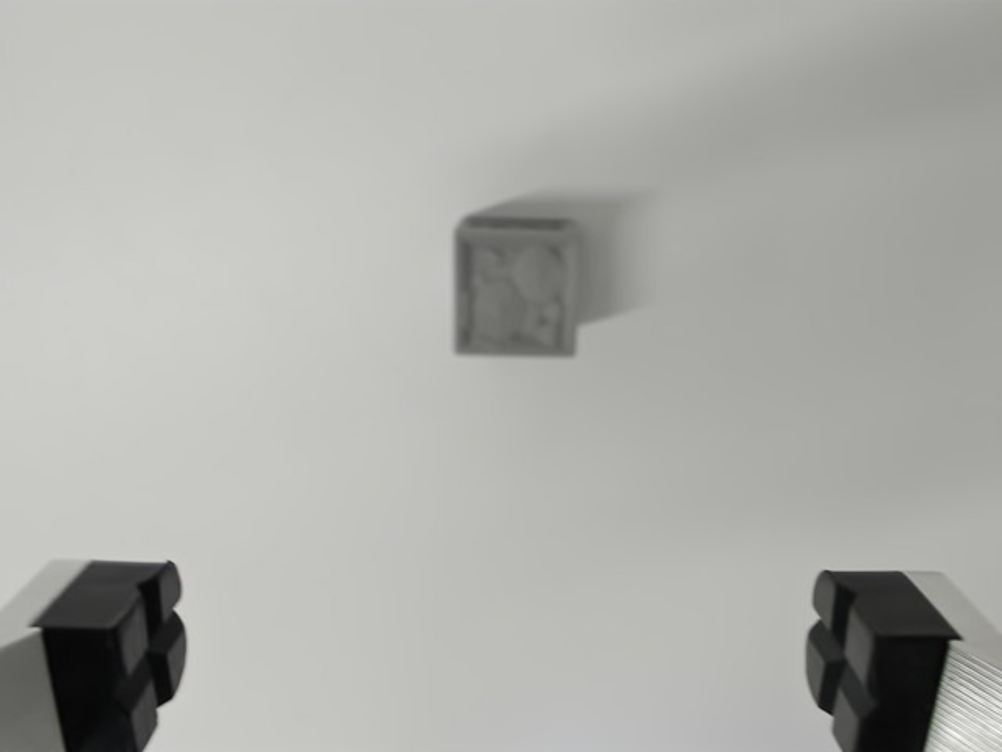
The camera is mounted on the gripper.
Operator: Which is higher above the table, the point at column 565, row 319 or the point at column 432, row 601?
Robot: The point at column 565, row 319
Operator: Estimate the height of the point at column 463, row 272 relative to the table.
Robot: 50 mm
